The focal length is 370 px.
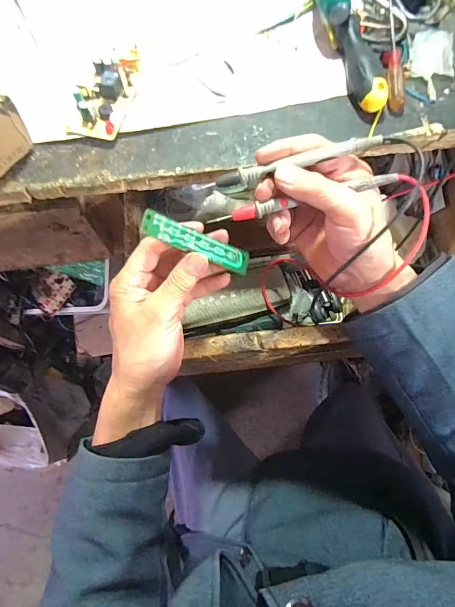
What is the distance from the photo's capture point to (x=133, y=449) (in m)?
0.314

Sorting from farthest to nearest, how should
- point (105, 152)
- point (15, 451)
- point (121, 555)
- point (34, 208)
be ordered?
point (15, 451) > point (34, 208) > point (105, 152) > point (121, 555)

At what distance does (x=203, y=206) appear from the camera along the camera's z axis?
47.0 centimetres

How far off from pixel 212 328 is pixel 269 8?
349 millimetres

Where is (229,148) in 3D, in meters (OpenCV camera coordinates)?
(0.002, -0.143, 0.344)

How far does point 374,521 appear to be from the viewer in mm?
449

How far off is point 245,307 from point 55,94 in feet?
0.921

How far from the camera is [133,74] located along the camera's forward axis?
1.197ft

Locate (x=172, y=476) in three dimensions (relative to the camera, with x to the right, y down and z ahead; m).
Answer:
(-0.086, 0.269, 0.584)

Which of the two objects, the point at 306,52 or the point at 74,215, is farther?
the point at 74,215

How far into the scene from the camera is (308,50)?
1.246 ft

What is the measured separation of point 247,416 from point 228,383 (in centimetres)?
10.4

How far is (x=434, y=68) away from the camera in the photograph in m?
0.365

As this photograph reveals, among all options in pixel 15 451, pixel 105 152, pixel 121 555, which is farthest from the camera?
pixel 15 451

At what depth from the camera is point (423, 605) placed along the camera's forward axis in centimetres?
20.9

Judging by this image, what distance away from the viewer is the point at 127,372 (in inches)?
11.90

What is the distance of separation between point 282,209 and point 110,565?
0.320 metres

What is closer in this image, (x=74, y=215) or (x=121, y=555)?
(x=121, y=555)

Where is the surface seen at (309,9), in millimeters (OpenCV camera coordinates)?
(85, -302, 385)

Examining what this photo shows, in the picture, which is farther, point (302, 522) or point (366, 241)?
point (302, 522)

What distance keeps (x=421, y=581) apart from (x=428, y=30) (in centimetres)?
48.1

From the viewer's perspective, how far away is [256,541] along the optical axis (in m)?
0.442

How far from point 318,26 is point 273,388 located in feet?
2.742
